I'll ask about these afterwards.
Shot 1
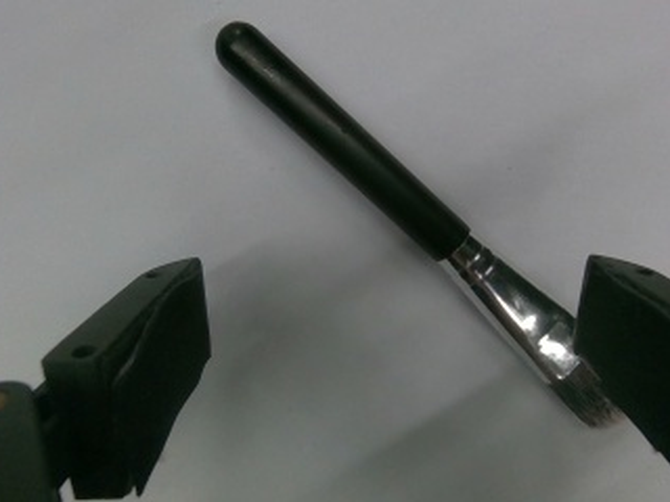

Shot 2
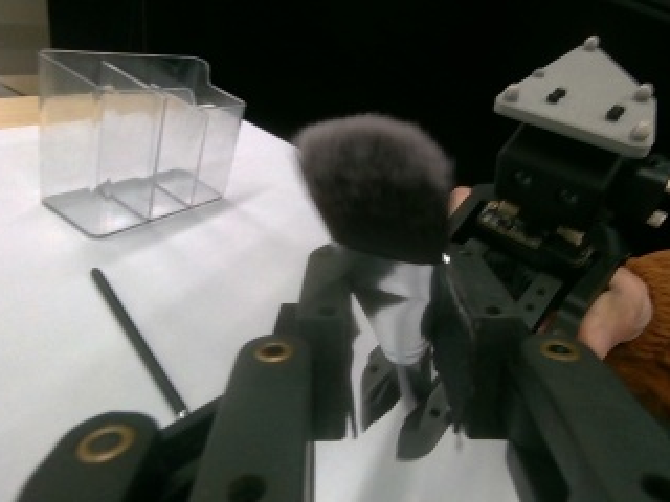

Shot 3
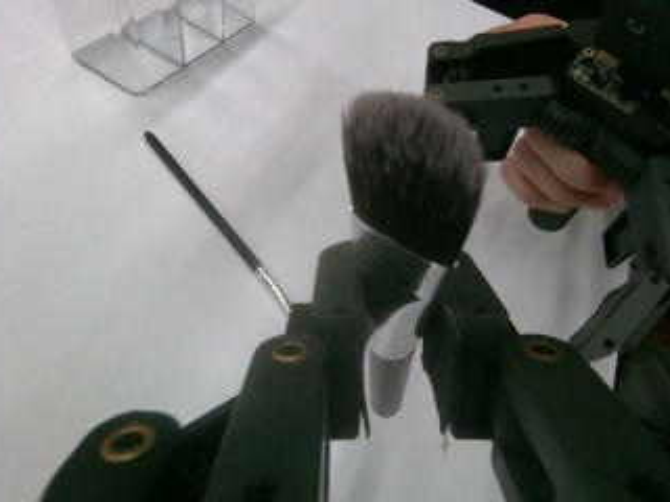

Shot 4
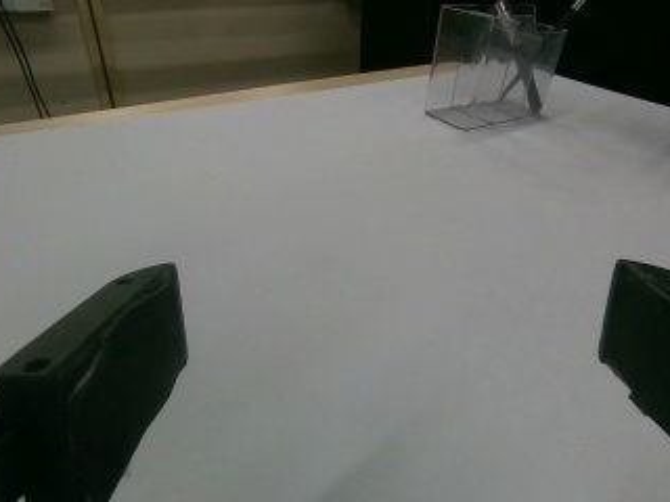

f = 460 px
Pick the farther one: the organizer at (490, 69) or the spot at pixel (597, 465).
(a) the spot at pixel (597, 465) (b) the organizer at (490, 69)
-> b
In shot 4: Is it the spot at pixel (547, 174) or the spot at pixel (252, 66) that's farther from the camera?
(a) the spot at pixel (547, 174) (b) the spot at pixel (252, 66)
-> b
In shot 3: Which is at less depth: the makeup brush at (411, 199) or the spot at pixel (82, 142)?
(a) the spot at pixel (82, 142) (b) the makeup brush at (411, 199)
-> b
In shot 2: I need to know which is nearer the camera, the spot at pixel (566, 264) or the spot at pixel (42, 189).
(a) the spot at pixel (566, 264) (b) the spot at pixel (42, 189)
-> a
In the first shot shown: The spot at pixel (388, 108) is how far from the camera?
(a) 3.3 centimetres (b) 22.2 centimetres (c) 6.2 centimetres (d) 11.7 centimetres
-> d
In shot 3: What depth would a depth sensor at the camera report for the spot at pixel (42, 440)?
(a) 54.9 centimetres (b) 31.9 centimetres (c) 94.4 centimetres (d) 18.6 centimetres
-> d
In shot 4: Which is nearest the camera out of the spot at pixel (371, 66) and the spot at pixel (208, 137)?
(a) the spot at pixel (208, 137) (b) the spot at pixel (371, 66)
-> a
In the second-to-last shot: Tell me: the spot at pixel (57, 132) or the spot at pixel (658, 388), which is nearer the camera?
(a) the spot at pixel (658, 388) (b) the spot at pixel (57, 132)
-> b
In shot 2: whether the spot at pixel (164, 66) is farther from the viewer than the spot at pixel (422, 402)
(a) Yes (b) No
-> a
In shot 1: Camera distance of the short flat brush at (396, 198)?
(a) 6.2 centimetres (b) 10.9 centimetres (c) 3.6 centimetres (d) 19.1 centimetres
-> b
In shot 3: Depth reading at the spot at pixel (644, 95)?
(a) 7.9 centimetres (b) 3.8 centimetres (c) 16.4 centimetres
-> c
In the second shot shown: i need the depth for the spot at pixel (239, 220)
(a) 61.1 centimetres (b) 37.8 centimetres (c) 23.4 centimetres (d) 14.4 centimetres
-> b
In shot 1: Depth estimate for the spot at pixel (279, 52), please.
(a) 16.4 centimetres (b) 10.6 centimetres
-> b
